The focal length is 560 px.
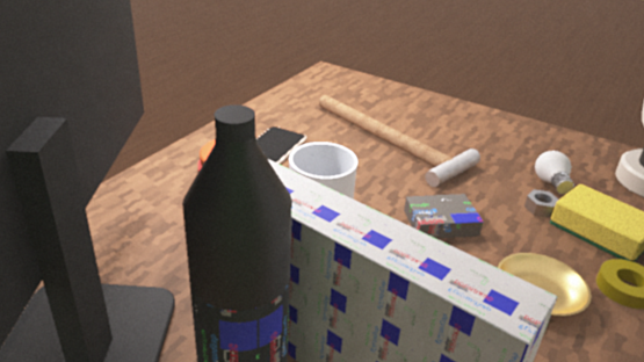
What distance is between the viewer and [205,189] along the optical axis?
0.409 meters

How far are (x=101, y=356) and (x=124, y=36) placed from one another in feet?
1.201

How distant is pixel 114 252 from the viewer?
0.722 metres

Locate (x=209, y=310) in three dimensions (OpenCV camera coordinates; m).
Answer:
(-0.094, 0.106, 0.457)

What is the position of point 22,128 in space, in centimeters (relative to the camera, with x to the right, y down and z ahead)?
(-24.0, -4.2, 42.3)

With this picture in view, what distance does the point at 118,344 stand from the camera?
0.590 m

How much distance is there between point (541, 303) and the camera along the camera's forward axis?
0.437m

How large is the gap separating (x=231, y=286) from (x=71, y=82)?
253 mm

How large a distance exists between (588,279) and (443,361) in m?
0.368

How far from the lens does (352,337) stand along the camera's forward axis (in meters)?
0.524

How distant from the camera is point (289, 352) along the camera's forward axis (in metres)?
0.604

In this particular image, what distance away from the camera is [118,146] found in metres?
0.651

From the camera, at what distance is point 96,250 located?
0.723m

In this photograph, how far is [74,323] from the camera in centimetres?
50.2

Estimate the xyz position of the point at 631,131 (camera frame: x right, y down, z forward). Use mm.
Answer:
(1329, -219, 2517)
